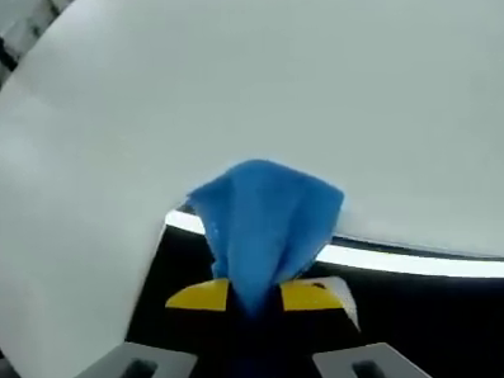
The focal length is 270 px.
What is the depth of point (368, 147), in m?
0.155
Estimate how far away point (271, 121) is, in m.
0.183
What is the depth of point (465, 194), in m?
0.122
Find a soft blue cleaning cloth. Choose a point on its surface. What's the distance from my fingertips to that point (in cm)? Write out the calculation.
Where the fingertips would meet: at (263, 271), depth ≈ 12.8 cm
Soft blue cleaning cloth: at (269, 216), depth ≈ 10.7 cm
Forward = object depth - fingertip depth = 10.7 - 12.8 = -2.1 cm
Right of the fingertips ≈ 0.0 cm
Down from the fingertips ≈ -3.3 cm
Straight-line distance = sqrt(forward^2 + right^2 + down^2) = sqrt((-2.1)^2 + 0.0^2 + (-3.3)^2) = 3.9 cm
